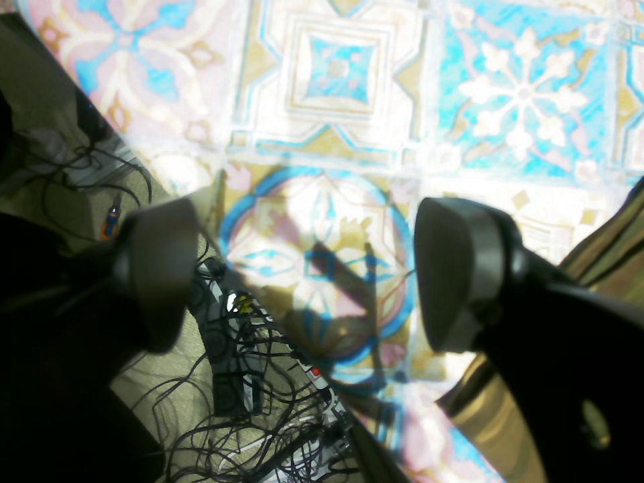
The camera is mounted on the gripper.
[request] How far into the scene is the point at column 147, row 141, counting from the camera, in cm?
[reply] The point at column 147, row 141 lies at roughly 15.4 centimeters from the camera.
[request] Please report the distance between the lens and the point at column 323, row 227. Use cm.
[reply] In camera coordinates, the point at column 323, row 227 has a depth of 16.0 centimeters.
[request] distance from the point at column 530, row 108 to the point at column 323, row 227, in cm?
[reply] The real-world distance between the point at column 530, row 108 and the point at column 323, row 227 is approximately 11.7 centimeters.
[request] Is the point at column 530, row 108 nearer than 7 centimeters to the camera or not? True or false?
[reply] false
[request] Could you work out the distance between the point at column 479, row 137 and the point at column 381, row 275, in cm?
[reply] Between the point at column 479, row 137 and the point at column 381, row 275, the distance is 8.0 centimeters.
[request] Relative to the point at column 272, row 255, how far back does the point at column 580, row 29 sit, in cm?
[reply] Along the optical axis, the point at column 580, row 29 is offset behind the point at column 272, row 255 by 2.6 centimeters.
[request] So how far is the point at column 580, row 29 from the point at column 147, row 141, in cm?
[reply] The 3D distance between the point at column 580, row 29 and the point at column 147, row 141 comes to 21.5 centimeters.
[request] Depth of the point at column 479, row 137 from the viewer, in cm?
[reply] The point at column 479, row 137 lies at roughly 17.2 centimeters from the camera.
